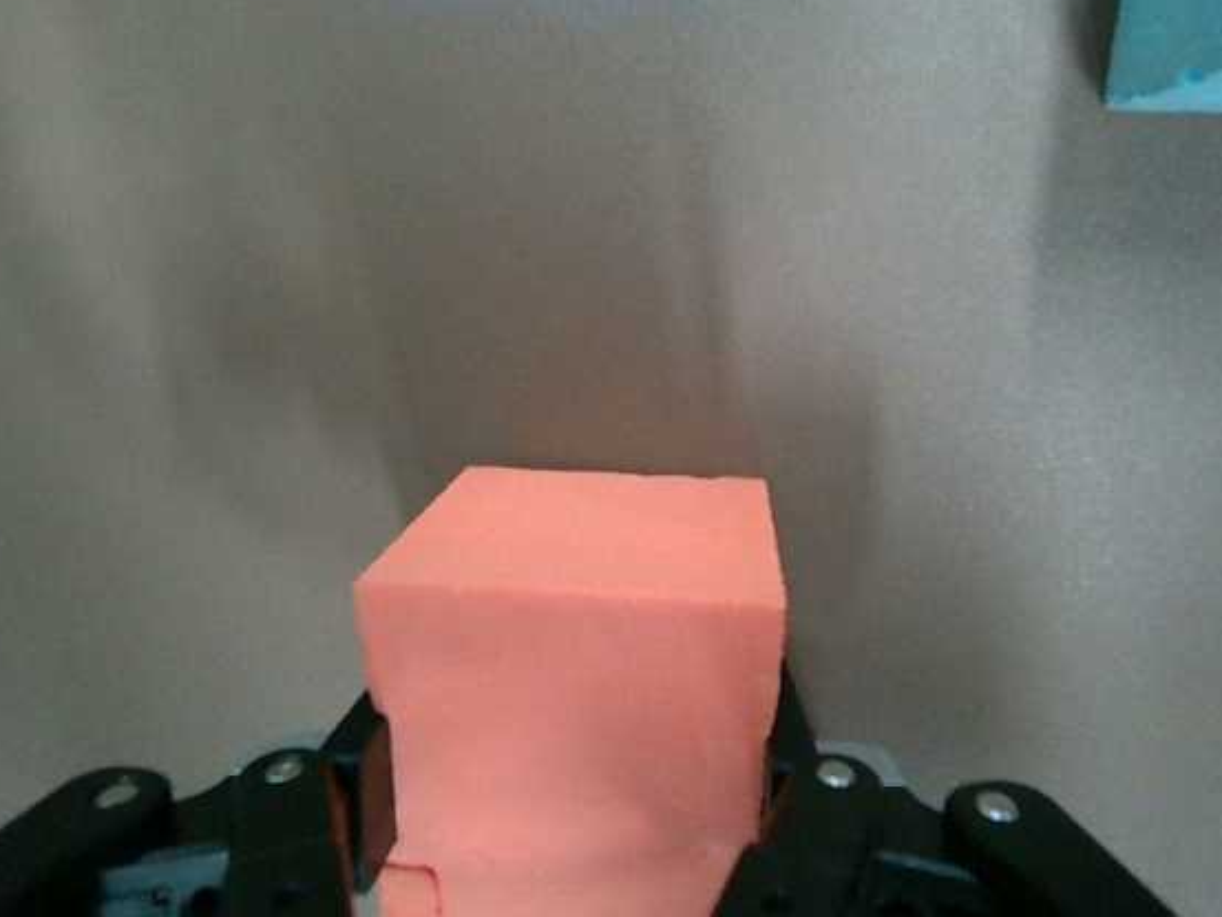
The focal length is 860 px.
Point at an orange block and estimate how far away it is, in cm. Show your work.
Pixel: (575, 628)
Edges: (372, 692), (776, 692)
Apparent span = 776 - 372 = 404 px
Real span: about 5.7 cm
Depth = focal length * real span / apparent span = 860 * 5.7 / 404 = 12.1 cm
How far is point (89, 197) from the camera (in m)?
0.185
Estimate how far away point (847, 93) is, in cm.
15.7
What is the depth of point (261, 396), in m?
0.188
